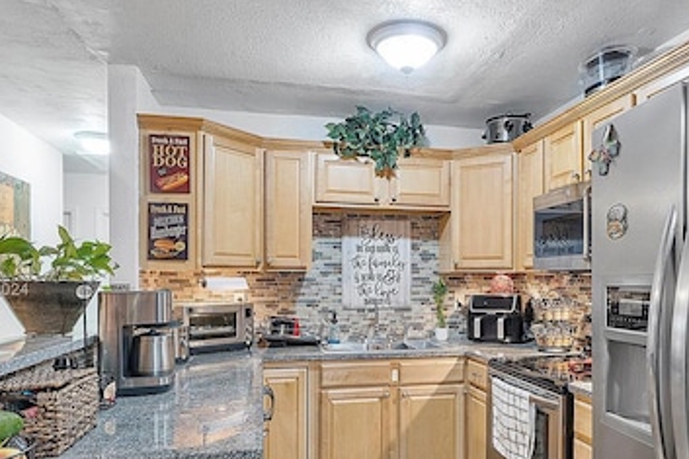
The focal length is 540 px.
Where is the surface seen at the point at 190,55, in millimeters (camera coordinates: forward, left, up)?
(3089, 791, 894)

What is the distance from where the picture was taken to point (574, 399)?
2.05 meters

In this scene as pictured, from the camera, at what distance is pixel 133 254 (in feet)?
10.7

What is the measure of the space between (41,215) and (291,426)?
358 cm

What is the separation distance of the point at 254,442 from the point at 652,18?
243 centimetres

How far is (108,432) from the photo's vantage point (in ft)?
5.12

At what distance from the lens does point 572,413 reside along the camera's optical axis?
6.79 feet

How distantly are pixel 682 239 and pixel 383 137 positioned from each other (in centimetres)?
254

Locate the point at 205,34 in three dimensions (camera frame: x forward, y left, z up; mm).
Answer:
(2830, 648, 922)

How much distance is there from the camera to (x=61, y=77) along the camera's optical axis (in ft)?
12.2

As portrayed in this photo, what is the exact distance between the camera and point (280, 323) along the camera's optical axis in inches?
143

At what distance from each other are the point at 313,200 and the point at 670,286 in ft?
8.63

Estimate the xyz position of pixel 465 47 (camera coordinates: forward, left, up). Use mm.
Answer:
(2807, -628, 905)

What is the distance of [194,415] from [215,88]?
2314 mm

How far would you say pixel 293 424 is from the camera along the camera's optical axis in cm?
313

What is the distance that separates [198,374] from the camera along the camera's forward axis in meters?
2.58

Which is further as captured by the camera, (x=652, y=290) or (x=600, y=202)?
(x=600, y=202)

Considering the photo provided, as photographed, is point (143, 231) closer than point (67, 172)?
Yes

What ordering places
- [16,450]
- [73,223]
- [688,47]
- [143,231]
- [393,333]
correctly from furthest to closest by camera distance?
[73,223]
[393,333]
[143,231]
[688,47]
[16,450]

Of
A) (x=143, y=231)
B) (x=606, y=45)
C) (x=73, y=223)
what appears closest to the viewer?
(x=606, y=45)

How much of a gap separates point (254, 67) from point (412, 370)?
197 cm

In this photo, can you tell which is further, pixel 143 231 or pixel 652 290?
pixel 143 231

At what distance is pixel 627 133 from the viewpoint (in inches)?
60.9
